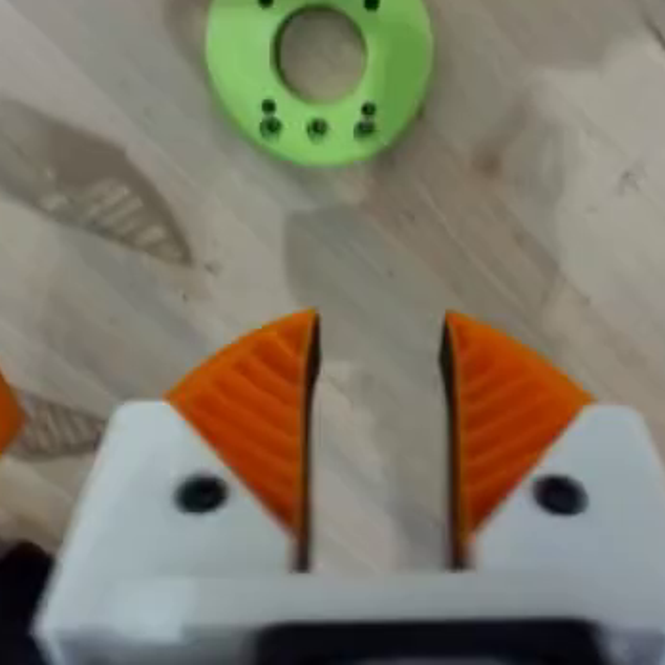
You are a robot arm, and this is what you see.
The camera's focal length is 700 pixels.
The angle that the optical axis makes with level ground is 64°.
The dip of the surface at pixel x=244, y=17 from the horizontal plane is 3°.
